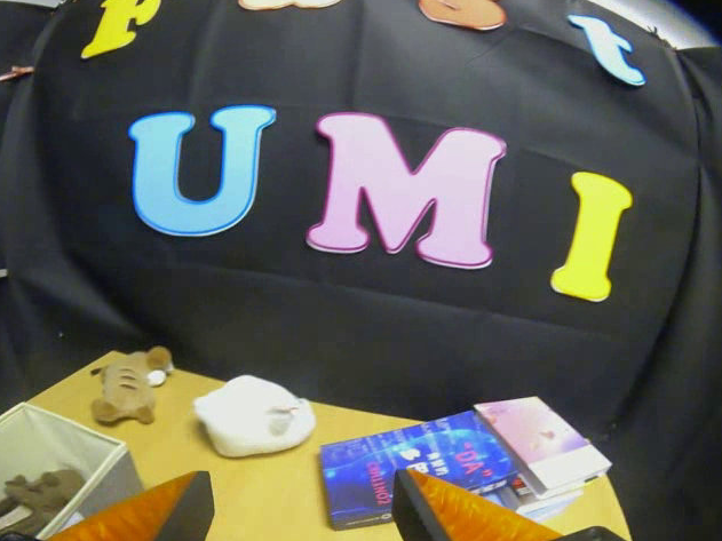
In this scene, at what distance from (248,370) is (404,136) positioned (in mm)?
661

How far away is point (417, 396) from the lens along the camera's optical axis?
2.532 ft

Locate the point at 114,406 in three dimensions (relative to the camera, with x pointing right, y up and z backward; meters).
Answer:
(-0.422, -0.257, -0.504)

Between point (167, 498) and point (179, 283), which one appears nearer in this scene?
point (167, 498)

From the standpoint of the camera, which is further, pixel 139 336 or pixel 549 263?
pixel 139 336

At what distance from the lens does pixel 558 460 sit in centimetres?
42.5

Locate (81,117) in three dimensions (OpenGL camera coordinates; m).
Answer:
(-0.695, 0.514, -0.711)

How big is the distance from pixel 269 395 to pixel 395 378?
33.2cm

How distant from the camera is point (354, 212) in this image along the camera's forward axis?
72.1 centimetres

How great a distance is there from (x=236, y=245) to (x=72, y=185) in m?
0.522

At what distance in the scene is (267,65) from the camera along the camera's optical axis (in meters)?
0.677

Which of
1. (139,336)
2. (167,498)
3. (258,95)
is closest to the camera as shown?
(167,498)

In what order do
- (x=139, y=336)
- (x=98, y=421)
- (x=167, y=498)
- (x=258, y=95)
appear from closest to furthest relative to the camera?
(x=167, y=498) → (x=98, y=421) → (x=258, y=95) → (x=139, y=336)

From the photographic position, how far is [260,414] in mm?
489

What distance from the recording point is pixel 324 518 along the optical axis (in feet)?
1.281

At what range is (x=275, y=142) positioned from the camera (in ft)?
2.316

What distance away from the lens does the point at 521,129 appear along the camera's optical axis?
67.4 cm

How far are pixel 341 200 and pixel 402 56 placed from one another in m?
0.391

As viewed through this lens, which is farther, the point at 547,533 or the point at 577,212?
the point at 577,212

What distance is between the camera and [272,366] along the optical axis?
30.90 inches

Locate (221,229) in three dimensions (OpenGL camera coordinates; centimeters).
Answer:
(-28.5, 10.6, -74.2)

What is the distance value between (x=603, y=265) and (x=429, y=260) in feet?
1.325

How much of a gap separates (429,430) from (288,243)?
0.477 m
